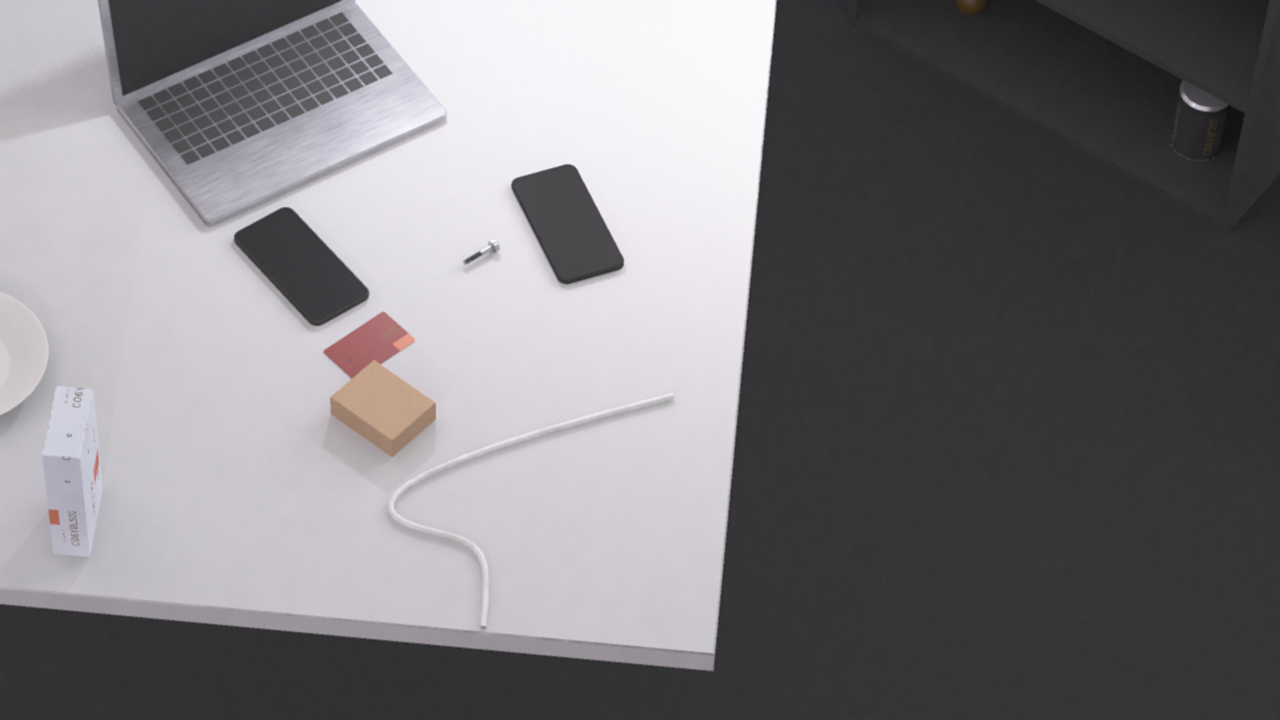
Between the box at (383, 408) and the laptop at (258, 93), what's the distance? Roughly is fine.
Estimated: 0.5 meters.
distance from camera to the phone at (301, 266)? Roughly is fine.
The phone at (301, 266) sits about 4.7 meters away.
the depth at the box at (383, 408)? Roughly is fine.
4.5 meters, roughly.
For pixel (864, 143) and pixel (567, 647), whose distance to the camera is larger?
Pixel (864, 143) is further.
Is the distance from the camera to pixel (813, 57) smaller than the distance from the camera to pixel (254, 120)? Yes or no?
No.
